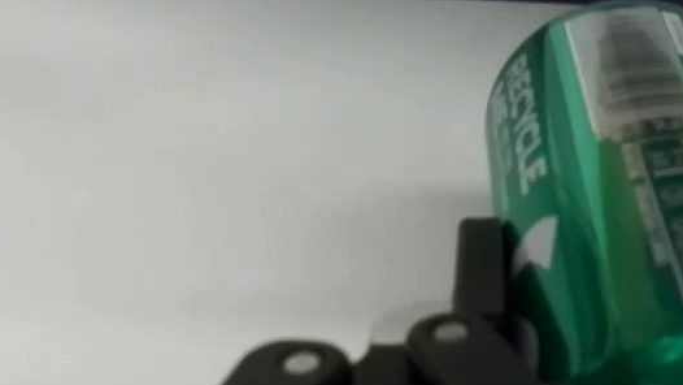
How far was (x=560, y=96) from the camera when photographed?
0.152m

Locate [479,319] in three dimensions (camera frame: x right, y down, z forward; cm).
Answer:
(1.9, 1.7, 12.6)

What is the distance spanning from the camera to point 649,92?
144 mm

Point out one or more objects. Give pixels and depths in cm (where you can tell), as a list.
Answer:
- can (643,202): 12.6 cm
- white shelf (46,163)

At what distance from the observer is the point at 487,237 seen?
0.152 meters

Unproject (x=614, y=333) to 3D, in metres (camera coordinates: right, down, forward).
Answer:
(0.034, 0.018, 0.114)

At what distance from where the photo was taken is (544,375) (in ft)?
0.404

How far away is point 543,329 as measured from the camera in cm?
12.7

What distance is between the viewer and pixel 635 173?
0.429 feet

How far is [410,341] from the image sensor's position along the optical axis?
0.123 meters

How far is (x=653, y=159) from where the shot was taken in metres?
0.132
